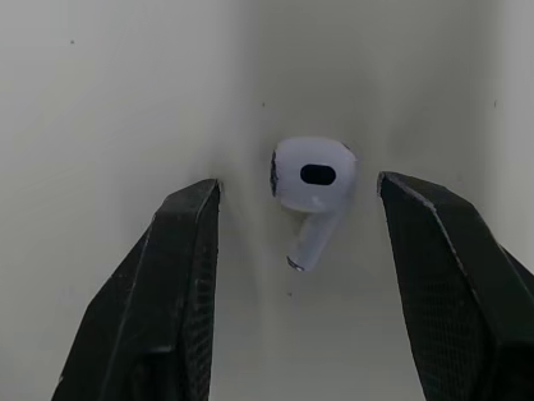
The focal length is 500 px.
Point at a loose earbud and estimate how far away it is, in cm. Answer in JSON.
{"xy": [309, 198], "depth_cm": 9.7}
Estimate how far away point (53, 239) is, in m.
0.106
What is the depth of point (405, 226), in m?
0.083
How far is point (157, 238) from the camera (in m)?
0.073
